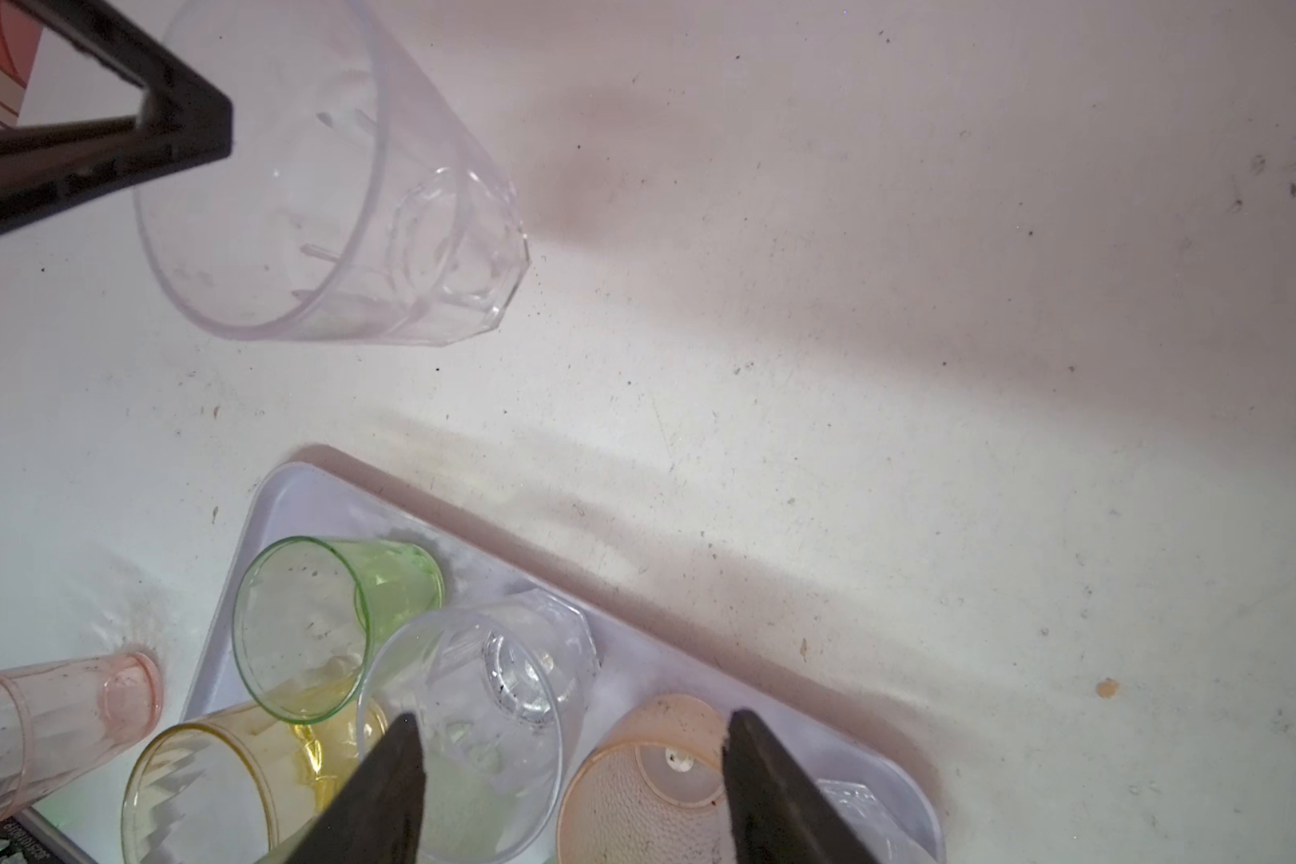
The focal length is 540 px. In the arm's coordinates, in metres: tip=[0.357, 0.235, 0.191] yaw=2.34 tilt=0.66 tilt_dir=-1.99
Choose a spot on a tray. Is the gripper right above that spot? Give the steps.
Tray: at (665, 650)
Where the gripper would land: (674, 600)
Offset right in the image: about -0.004 m
Offset up in the image: about -0.021 m
Image right, in the arm's axes = (cos(yaw), sin(yaw)) = (cos(2.34), sin(2.34)) = (-0.696, 0.718)
Image up, in the arm's axes = (-sin(yaw), cos(yaw)) = (-0.718, -0.696)
Move = offset right * image right + offset up * image up = -0.004 * (-0.696, 0.718) + (-0.021) * (-0.718, -0.696) = (0.018, 0.012) m
Goal = tip + move = (0.357, 0.235) + (0.018, 0.012) = (0.375, 0.247) m
Distance to move = sqrt(0.018^2 + 0.012^2) = 0.022 m
Lined up (within 0.02 m)? 0.022 >= 0.02, so no
